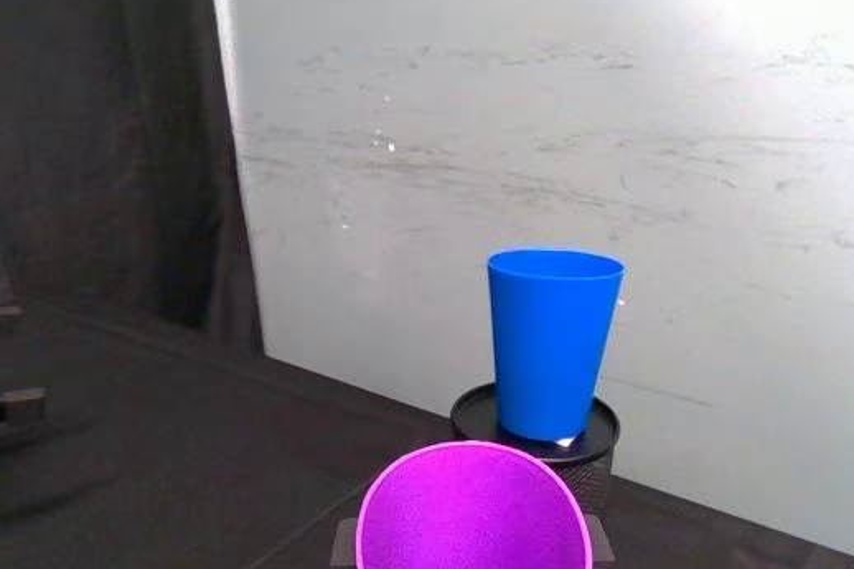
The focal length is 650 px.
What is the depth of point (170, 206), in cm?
94.1
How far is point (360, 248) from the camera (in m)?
0.922
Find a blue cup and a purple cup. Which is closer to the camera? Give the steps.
Blue cup: pixel (551, 296), depth ≈ 27.8 cm
Purple cup: pixel (472, 531), depth ≈ 17.0 cm
Comparison: 17.0 < 27.8
Closer: purple cup
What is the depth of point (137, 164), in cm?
88.8
